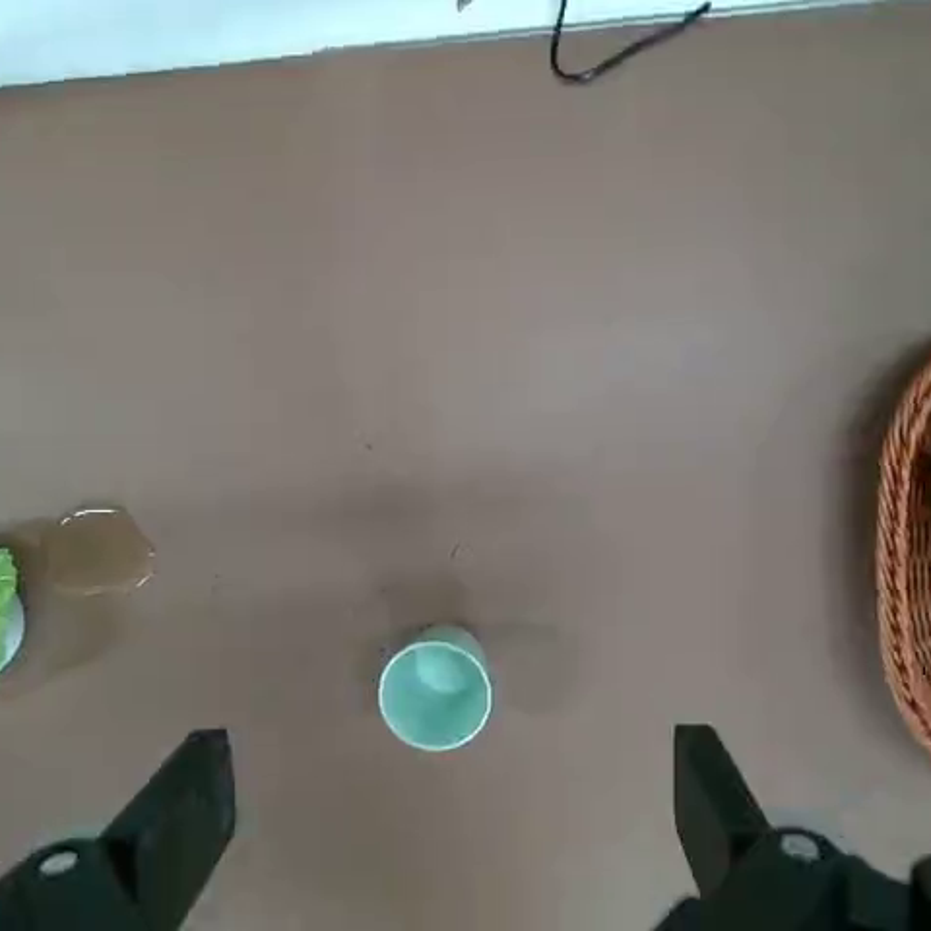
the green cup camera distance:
0.562 meters
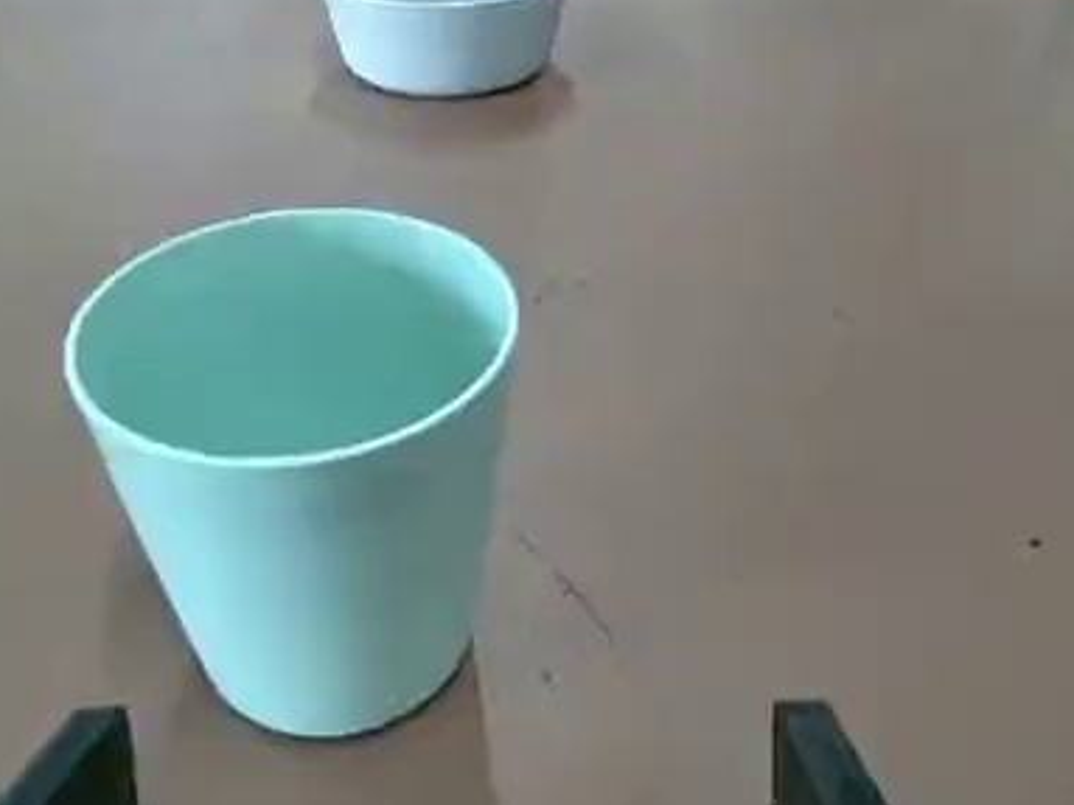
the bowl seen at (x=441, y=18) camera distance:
0.454 meters
